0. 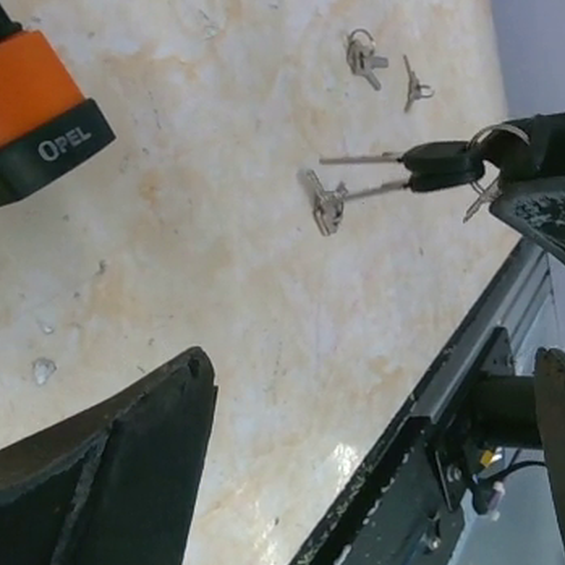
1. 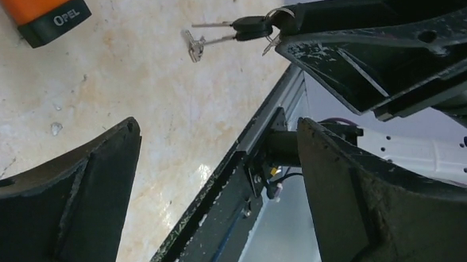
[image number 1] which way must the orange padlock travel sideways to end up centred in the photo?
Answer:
right
